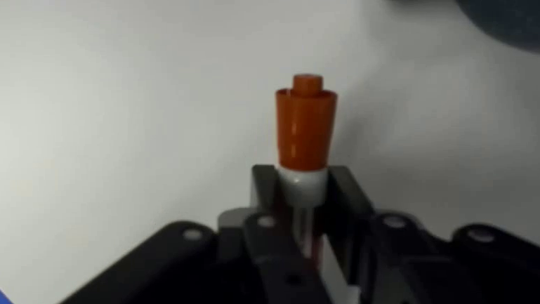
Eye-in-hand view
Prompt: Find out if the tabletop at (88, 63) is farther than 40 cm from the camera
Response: Nope

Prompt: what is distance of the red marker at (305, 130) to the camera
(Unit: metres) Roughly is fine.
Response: 0.16

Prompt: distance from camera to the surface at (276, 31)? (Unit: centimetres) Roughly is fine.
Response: 21

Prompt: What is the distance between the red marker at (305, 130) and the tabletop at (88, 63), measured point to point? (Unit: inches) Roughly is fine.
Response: 4

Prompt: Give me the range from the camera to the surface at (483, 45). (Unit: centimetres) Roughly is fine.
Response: 22

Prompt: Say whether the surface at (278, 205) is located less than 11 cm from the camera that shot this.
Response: Nope

